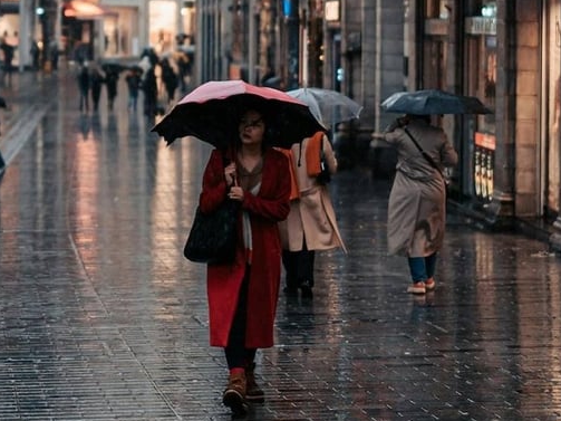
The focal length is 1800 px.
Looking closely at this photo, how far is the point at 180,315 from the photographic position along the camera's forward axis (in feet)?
48.0

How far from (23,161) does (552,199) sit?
16084 mm

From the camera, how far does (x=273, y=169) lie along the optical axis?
35.0 ft

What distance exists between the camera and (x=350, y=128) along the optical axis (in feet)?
112

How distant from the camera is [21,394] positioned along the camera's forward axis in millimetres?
11122

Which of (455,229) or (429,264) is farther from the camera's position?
(455,229)

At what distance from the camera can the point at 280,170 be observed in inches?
421

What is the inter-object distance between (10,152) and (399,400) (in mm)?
27868

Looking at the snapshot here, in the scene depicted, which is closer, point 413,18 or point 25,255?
point 25,255

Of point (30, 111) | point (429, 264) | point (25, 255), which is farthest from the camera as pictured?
point (30, 111)

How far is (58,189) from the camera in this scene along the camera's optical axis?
28255mm

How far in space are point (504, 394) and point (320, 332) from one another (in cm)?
287

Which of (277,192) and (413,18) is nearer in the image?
(277,192)

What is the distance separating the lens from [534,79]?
21.8 m

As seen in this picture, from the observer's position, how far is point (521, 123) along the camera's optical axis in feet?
72.0

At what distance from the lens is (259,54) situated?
57.1 metres

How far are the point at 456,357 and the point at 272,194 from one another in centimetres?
257

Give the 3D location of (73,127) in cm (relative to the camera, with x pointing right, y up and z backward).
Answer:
(-553, 220, -4799)

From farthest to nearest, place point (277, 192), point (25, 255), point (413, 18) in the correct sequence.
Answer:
1. point (413, 18)
2. point (25, 255)
3. point (277, 192)

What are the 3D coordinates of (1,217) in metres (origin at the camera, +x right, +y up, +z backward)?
(-3.70, -0.09, -23.86)

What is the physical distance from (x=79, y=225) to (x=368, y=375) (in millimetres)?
11191

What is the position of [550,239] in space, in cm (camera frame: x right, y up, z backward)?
(295, -32, -1977)

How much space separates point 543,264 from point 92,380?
7810 mm
